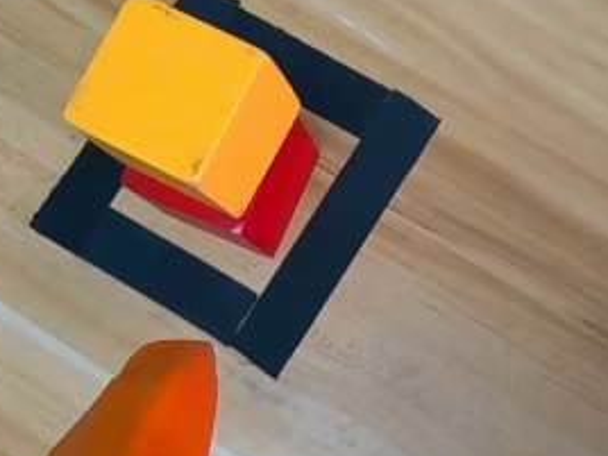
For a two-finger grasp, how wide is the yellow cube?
52 millimetres
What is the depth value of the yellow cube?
220 millimetres
